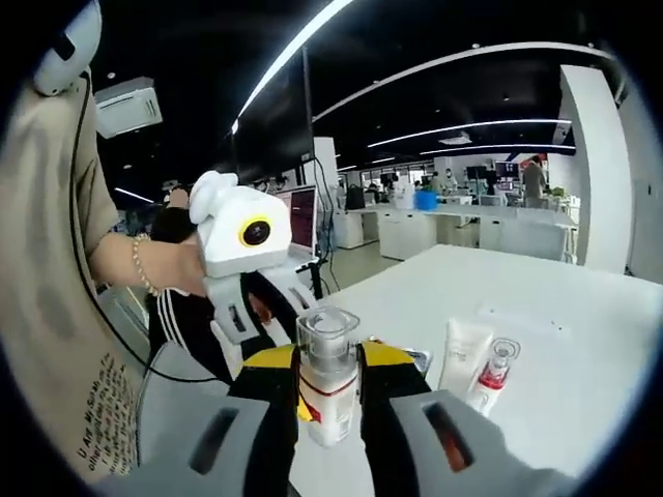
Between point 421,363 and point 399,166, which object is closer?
point 421,363

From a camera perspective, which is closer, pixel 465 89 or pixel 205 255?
pixel 205 255

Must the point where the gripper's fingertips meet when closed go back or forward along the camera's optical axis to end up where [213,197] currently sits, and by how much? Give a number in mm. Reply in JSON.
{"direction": "forward", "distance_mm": 20}

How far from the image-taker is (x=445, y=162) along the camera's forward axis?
4519mm

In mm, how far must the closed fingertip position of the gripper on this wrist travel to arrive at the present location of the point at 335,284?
2429

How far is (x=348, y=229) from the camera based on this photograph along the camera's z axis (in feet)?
12.387

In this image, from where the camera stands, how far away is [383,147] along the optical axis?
4.913 metres

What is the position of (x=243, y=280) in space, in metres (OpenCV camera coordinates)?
(-0.074, 0.028, 0.175)

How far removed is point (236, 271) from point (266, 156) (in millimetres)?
623

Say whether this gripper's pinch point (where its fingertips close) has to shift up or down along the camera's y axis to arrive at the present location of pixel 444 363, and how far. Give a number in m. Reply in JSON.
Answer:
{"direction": "down", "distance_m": 0.092}

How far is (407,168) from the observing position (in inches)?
199.29

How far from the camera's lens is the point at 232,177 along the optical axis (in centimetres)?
17.2

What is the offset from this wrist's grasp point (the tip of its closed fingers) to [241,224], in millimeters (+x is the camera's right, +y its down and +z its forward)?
(-73, -72, 17)

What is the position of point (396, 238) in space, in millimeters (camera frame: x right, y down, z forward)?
(927, -125, 2961)

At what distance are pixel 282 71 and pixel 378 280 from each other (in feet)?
2.642

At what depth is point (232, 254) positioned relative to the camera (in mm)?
153

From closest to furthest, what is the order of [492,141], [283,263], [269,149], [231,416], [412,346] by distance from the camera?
[231,416] → [283,263] → [412,346] → [269,149] → [492,141]

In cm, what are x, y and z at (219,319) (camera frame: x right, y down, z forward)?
(-7.9, 5.1, 13.5)

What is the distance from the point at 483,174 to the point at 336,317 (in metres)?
5.206

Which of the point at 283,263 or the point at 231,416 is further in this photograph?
the point at 283,263

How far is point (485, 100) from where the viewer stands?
232.5 centimetres

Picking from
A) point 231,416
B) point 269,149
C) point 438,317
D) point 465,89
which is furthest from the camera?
point 465,89

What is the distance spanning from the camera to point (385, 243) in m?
3.151

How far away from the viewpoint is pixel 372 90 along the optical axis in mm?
2716

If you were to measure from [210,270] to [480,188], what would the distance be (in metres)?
4.986

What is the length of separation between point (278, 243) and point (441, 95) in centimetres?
391.0

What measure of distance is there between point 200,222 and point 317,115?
4.204m
